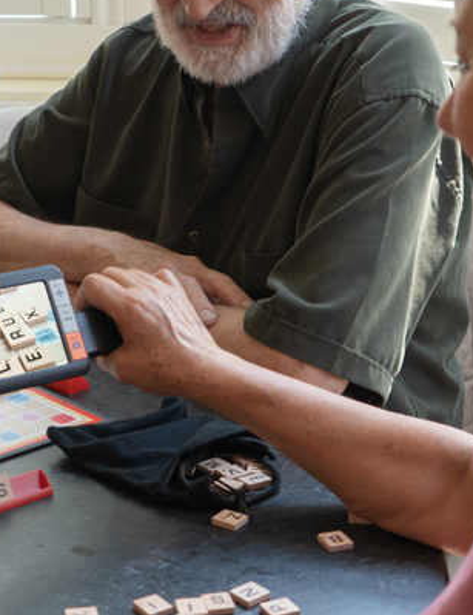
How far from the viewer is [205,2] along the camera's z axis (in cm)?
150

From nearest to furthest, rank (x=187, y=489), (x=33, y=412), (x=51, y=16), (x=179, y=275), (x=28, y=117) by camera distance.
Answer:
(x=187, y=489)
(x=33, y=412)
(x=179, y=275)
(x=28, y=117)
(x=51, y=16)

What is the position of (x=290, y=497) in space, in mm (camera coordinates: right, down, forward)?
(54, 189, 1029)

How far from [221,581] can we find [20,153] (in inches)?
45.4

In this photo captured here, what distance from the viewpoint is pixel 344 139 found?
1365 mm

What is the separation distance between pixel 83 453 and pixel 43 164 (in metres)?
0.90

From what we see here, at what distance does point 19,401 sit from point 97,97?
0.74 metres

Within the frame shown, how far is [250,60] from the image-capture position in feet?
4.92

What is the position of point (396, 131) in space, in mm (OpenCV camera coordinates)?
(211, -231, 1334)

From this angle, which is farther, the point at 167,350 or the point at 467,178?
the point at 467,178

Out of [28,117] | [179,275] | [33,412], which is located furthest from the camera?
[28,117]

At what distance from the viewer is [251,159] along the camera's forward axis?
1.54 m

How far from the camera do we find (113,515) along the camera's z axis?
974 mm

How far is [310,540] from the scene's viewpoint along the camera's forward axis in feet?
3.12

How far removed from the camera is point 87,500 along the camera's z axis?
1001mm

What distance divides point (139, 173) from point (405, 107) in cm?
55

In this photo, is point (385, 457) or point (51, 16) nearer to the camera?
point (385, 457)

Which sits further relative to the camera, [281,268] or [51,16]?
[51,16]

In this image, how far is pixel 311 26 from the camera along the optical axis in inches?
60.6

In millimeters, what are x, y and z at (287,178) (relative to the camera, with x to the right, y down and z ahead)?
(74, -187, 1475)

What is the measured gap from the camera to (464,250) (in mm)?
1514

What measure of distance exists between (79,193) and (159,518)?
3.07 feet

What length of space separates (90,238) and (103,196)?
0.64 feet
